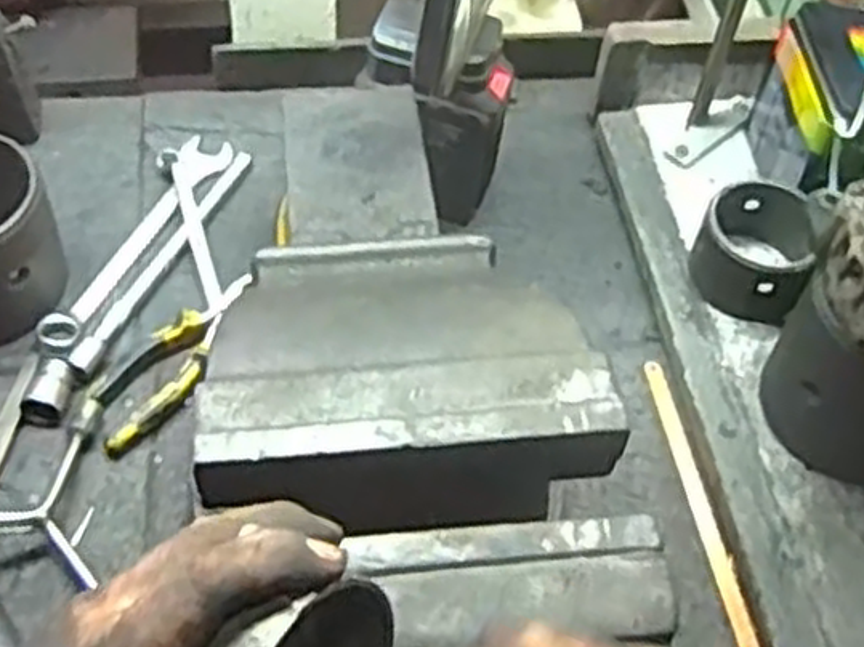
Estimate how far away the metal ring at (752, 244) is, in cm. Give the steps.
Edge pixels: (780, 185), (729, 316)
Actual size across the line of sight: about 10.7 cm
Apparent size = sqrt((780 - 729)^2 + (316 - 185)^2) = 141 px
Focal length: about 1090 px
Distance = focal length * actual size / apparent size = 1090 * 10.7 / 141 = 82.7 cm
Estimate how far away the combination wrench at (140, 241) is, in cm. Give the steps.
Edge pixels: (226, 142), (40, 352)
Actual size across the line of sight: about 23.3 cm
Apparent size = sqrt((226 - 40)^2 + (352 - 142)^2) = 281 px
Distance = focal length * actual size / apparent size = 1090 * 23.3 / 281 = 90.4 cm
